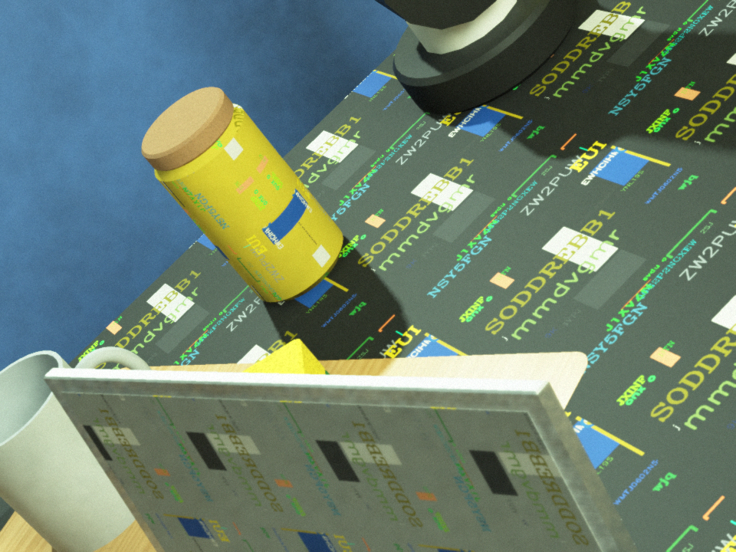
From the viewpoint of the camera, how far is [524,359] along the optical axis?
1.076 metres

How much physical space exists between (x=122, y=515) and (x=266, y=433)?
15.45 inches

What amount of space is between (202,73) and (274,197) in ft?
1.363

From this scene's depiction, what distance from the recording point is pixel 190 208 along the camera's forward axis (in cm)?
123.9

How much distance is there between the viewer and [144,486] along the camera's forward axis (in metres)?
0.930

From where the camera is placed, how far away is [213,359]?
1.286 meters

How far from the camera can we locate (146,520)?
3.126 ft

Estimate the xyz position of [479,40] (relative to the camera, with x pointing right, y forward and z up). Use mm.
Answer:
(78, 1316, 165)

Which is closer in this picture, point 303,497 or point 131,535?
point 303,497

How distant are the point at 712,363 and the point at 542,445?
300 mm

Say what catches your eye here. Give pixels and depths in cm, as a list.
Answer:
- jar (242, 195): 122.8 cm

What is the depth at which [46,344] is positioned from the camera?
162.2cm

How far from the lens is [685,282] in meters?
1.041

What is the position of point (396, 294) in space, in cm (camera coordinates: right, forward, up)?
(1.8, 120.8, -1.2)

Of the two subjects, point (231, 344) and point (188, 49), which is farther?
point (188, 49)

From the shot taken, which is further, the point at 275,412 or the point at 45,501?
the point at 45,501

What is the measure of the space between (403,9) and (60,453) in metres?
0.376

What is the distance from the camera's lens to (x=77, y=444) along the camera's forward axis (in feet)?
3.827
